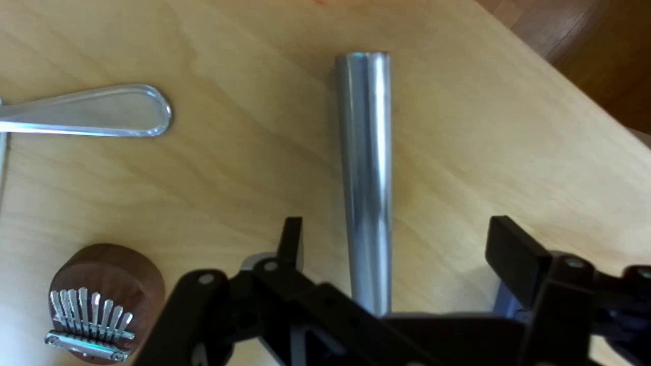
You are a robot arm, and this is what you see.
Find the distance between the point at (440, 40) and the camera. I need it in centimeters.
I'd estimate 16.3 cm.
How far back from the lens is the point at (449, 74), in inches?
Maybe 6.7 in.
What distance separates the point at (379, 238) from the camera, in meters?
It's roughly 0.176 m from the lens.
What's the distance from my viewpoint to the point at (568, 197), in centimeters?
The point at (568, 197) sits about 19.4 cm away.
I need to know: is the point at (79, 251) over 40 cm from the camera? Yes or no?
No.
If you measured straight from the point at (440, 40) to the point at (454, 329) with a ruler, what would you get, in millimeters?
Straight line: 124 mm.
